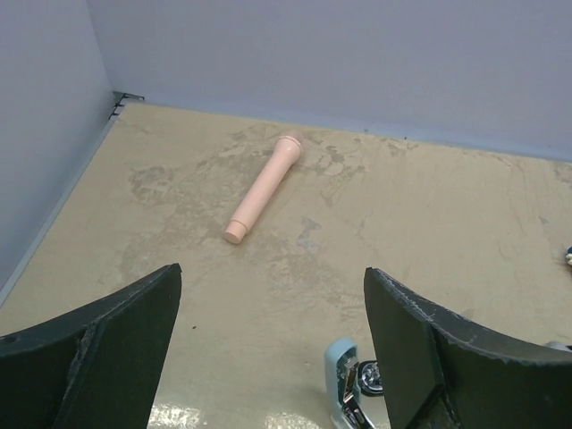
Measure how much further back the surface at column 96, row 276 is relative to the surface at column 168, row 314. Answer: 29.3 centimetres
Range to the surface at column 150, row 380? Answer: 11.4 centimetres
Am I right that the surface at column 207, row 304 is closer to the camera than the surface at column 516, row 147, or not? Answer: yep
How long would a straight line from the surface at column 207, row 304 to the surface at column 168, row 314 be? Answer: 30.3 centimetres
